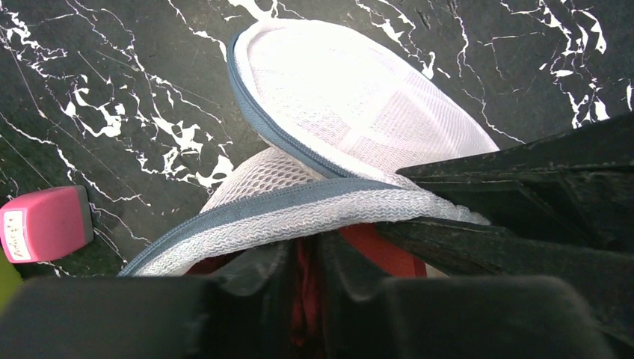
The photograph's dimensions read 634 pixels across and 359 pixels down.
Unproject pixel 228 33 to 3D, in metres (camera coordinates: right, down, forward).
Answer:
(-0.057, -0.102, 0.219)

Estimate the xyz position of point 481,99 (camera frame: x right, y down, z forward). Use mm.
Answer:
(124, -61, 234)

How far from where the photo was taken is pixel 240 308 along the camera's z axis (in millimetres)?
43

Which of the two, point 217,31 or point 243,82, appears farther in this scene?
point 217,31

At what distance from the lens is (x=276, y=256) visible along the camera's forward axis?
0.09m

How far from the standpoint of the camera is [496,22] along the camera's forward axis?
0.23 m

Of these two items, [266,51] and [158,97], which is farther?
[158,97]

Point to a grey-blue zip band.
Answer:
[297, 196]

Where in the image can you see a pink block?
[45,225]

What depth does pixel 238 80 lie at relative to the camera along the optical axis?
0.12 meters

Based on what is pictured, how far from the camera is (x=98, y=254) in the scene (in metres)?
0.24

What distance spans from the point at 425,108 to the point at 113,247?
0.23 meters

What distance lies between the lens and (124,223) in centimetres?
23.5

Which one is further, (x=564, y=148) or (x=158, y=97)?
(x=158, y=97)

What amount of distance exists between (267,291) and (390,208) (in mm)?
44

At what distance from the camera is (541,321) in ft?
0.10

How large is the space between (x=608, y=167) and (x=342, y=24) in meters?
0.19

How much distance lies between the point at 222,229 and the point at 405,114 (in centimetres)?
9.8

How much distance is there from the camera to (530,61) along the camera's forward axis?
0.760 ft
